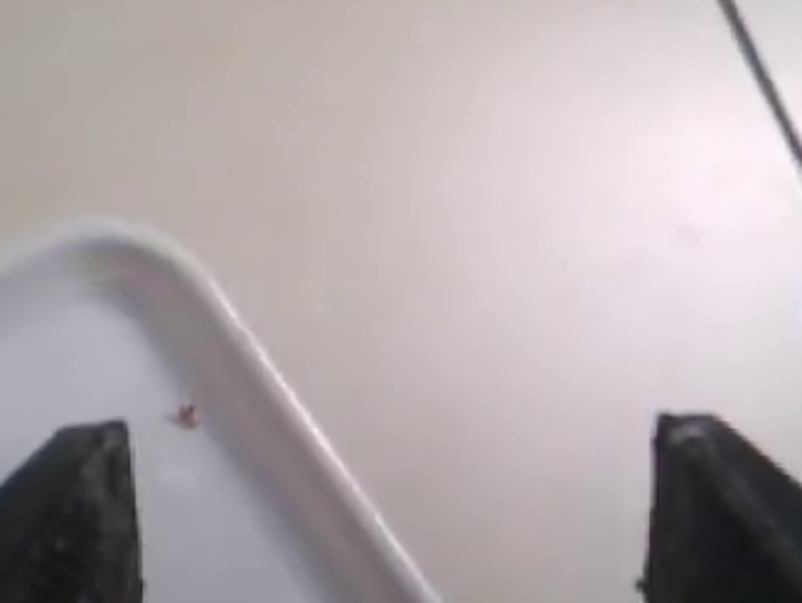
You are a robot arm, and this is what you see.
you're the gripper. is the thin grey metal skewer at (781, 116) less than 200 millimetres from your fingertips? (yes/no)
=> no
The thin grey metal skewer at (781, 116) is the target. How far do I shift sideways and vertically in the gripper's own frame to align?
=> right: 151 millimetres, down: 67 millimetres
